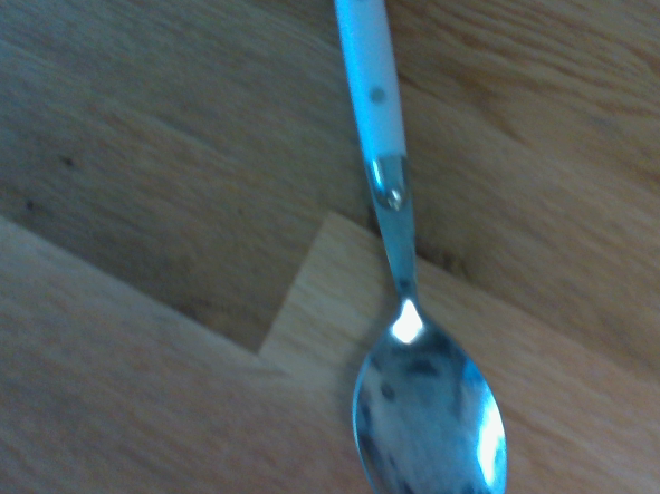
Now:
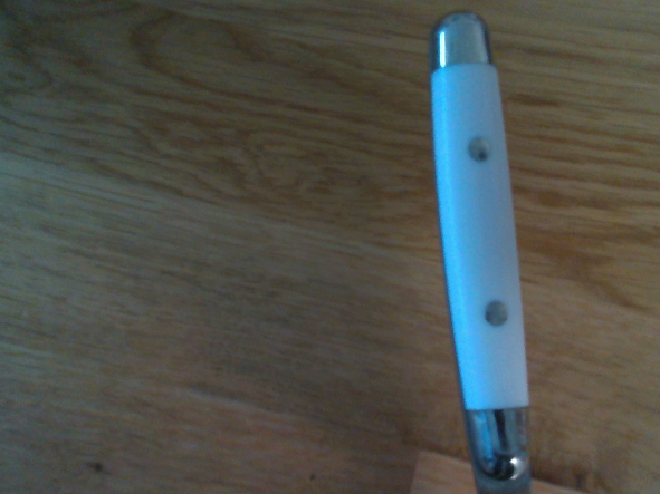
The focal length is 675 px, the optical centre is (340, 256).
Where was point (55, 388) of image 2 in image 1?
[49, 92]
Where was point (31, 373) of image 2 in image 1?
[32, 76]
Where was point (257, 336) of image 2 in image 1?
[221, 92]
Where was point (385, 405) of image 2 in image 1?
[310, 168]
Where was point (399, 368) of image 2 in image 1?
[327, 143]
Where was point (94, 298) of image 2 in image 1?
[97, 30]
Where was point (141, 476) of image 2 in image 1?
[102, 176]
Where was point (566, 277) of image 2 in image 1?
[473, 105]
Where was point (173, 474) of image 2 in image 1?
[129, 180]
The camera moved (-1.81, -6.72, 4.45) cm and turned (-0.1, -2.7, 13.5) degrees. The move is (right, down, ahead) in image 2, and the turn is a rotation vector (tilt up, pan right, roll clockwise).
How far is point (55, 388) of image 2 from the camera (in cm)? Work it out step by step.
In image 1: (49, 92)
Lens distortion: small
Without the rotation = (49, 92) rotated by (0.1, 2.7, -13.5) degrees = (56, 161)
Shift in y = 161 − 388 = -227 px
Pixels from centre = 161 − 256 = -95 px
Depth = (focal length × move down − pixels from centre × move ahead) / shift = (675 × (-6.72) − (-95) × 4.45) / (-227) = (-4536 − (-422.75)) / (-227) = -4113.25 / (-227) = 18.1 cm
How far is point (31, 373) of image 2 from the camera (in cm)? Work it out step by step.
In image 1: (32, 76)
Lens distortion: small
Without the rotation = (32, 76) rotated by (0.1, 2.7, -13.5) degrees = (37, 150)
Shift in y = 150 − 373 = -223 px
Pixels from centre = 150 − 256 = -106 px
Depth = (focal length × move down − pixels from centre × move ahead) / shift = (675 × (-6.72) − (-106) × 4.45) / (-223) = (-4536 − (-471.7)) / (-223) = -4064.3 / (-223) = 18.2 cm
